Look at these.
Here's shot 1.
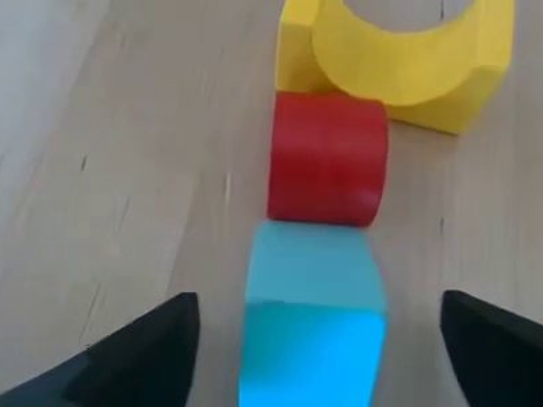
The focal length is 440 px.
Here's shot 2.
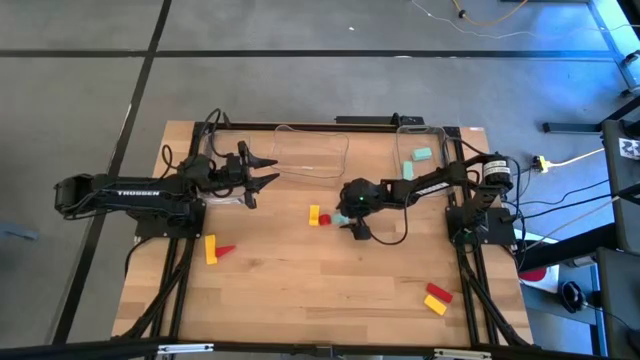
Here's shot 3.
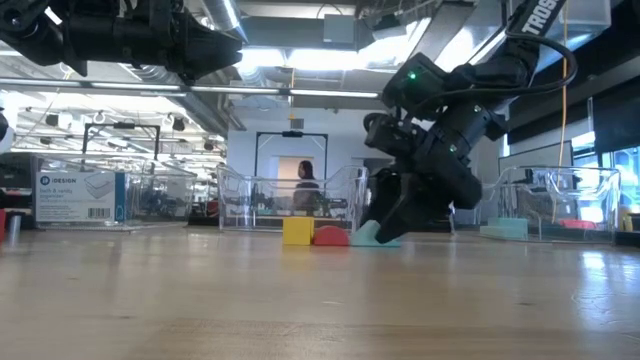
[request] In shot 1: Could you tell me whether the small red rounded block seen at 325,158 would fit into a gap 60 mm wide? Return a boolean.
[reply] true
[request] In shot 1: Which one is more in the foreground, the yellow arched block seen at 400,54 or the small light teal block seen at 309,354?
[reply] small light teal block
